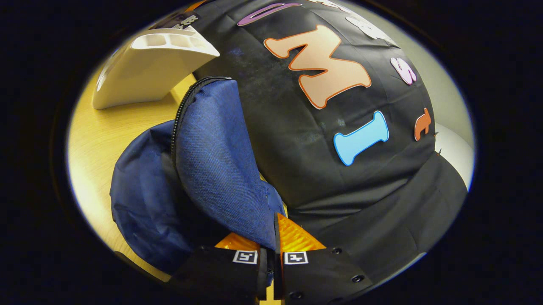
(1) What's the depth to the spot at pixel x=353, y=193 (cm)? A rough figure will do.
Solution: 64 centimetres
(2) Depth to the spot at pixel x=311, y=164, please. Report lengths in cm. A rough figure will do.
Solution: 57 centimetres
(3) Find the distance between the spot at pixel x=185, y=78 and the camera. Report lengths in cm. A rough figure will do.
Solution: 38 centimetres
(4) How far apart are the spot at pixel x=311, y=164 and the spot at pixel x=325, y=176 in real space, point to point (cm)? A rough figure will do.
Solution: 10 centimetres
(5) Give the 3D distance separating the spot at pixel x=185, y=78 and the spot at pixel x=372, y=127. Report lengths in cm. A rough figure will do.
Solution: 84 centimetres
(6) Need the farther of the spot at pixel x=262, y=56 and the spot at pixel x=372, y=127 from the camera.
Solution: the spot at pixel x=372, y=127
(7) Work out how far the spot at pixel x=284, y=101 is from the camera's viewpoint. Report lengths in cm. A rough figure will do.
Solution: 47 centimetres
